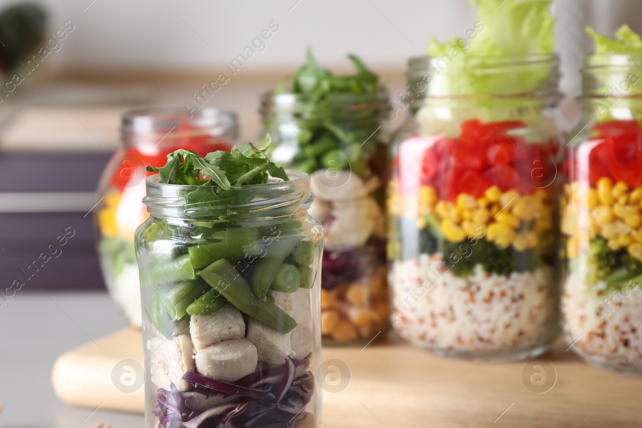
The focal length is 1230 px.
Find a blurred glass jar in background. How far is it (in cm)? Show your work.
Position in the image: (477, 207)
Endpoints: (469, 357), (484, 57)
Span in the image = sqrt((484 - 469)^2 + (357 - 57)^2) = 300 px
Physical span: about 15.7 cm
Distance from the camera = focal length * physical span / span in the image = 1230 * 15.7 / 300 = 64.4 cm
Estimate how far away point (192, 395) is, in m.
0.507
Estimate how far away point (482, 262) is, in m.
0.635
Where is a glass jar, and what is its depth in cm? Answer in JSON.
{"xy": [232, 355], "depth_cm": 49.8}
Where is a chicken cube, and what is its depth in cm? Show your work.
Position in the image: (302, 318)
Endpoints: (293, 292), (305, 356)
Span in the image = sqrt((305 - 293)^2 + (356 - 292)^2) = 65 px
Physical span: about 2.7 cm
Distance from the camera = focal length * physical span / span in the image = 1230 * 2.7 / 65 = 51.1 cm
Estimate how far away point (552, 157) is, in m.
0.635
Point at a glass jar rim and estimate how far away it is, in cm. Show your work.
Position in the image: (231, 209)
Endpoints: (143, 202), (313, 197)
Span in the image = sqrt((313 - 143)^2 + (202 - 197)^2) = 170 px
Physical span: about 7.0 cm
Distance from the camera = focal length * physical span / span in the image = 1230 * 7.0 / 170 = 50.6 cm
